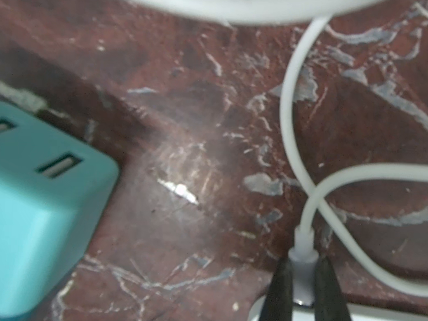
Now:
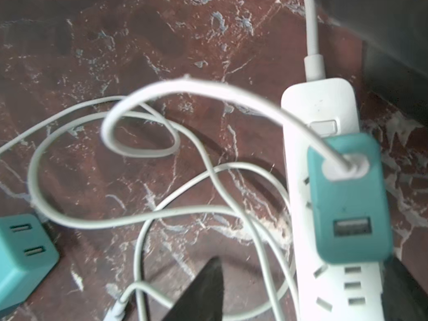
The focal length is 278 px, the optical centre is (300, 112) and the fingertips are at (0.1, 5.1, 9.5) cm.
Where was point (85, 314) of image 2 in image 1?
[220, 233]
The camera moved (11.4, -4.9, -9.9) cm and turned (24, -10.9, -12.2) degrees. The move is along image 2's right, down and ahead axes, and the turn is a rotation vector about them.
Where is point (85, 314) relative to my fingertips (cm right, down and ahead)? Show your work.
Same point in image 1: (220, 233)
Lens distortion: small
Corrected for the turn = (220, 233) rotated by (-24, 10.9, 12.2) degrees = (215, 378)
Disparity in x = 215 - 85 = 130 px
Pixels from centre = 215 - 300 = -85 px
Depth = (focal length * move right - pixels from centre * move ahead) / disparity = (278 * 11.4 - (-85) * (-9.9)) / 130 = (3169.2 - 841.5) / 130 = 2327.7 / 130 = 17.9 cm
Right of the camera ≈ -13.9 cm
Down from the camera ≈ 12.1 cm
Offset = (right, down, depth) - fingertips = (-13.9, 12.1, 17.9) - (0.1, 5.1, 9.5) = (-14.0, 7.0, 8.4) cm
Would the fingertips close on that exact spot? no
